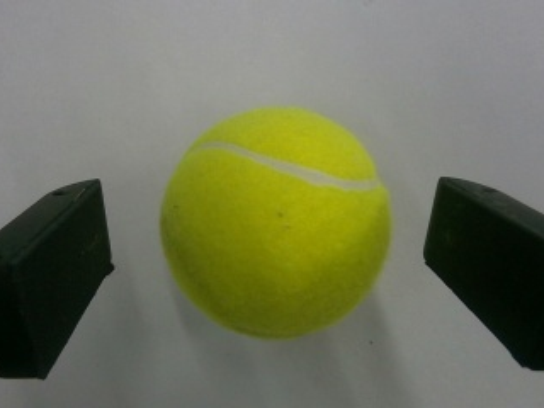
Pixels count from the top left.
<question>What's nearer the camera in this picture, the surface at (325, 165) or the surface at (524, 378)?</question>
<answer>The surface at (325, 165) is nearer.</answer>
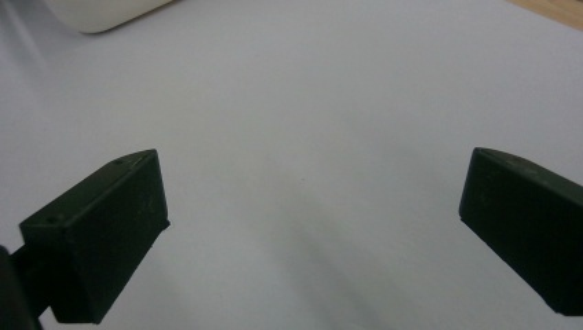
<question>What's nearer the camera in this picture, the surface at (135, 250) or the surface at (238, 235)?</question>
<answer>The surface at (135, 250) is nearer.</answer>
